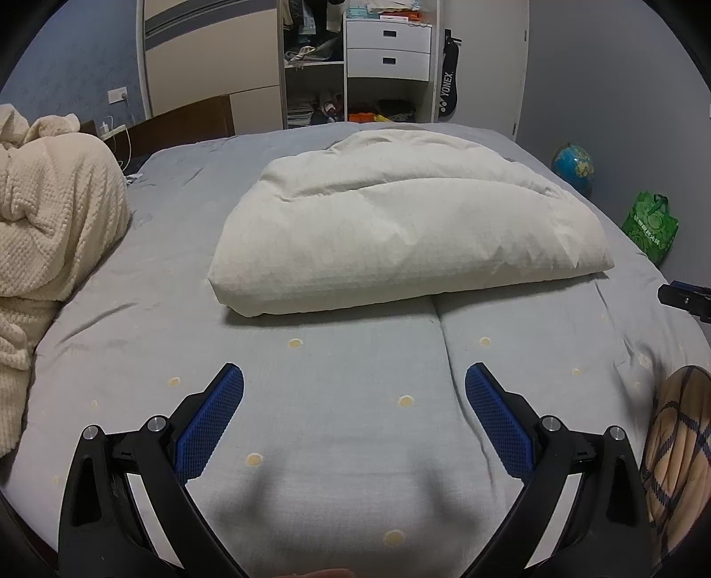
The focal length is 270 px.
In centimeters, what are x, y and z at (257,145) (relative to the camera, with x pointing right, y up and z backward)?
(-31.8, 47.0, -75.3)

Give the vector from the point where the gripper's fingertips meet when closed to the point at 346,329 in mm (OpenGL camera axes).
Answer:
(-8, 0, -116)

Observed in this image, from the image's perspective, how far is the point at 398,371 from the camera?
0.701 ft

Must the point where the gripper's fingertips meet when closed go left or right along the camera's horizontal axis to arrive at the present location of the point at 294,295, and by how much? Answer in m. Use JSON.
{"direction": "left", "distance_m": 0.052}

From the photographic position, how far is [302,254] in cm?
22.3

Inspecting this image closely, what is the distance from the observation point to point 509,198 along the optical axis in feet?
0.833

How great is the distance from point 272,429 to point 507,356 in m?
0.212

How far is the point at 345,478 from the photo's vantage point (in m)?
0.152

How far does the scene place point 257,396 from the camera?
19.6cm

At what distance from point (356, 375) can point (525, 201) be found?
263mm

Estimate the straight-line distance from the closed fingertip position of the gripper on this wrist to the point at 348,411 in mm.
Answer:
80

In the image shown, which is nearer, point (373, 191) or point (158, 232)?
point (373, 191)

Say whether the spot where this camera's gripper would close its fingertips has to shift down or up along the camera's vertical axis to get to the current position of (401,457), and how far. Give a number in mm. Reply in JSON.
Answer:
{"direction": "down", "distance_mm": 81}

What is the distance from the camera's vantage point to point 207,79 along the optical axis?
1032 mm

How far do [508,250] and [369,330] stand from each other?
0.159 metres

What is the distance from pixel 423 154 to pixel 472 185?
70 millimetres

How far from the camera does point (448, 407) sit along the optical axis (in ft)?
0.625

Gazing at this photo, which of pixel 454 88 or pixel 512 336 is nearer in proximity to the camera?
pixel 512 336

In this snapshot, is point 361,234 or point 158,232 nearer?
point 361,234

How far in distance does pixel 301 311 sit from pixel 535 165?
86.9 centimetres

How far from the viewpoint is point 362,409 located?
19.0cm

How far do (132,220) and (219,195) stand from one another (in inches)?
10.51

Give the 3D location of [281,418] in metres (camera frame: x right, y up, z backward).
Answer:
(-0.056, -0.095, -0.183)

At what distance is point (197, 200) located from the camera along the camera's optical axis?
499 mm

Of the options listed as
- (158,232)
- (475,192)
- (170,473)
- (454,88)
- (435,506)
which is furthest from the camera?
(454,88)

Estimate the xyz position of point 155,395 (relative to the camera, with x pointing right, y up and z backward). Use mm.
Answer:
(-182, -95, -185)

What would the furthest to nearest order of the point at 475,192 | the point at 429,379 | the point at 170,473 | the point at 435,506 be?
the point at 475,192
the point at 429,379
the point at 435,506
the point at 170,473
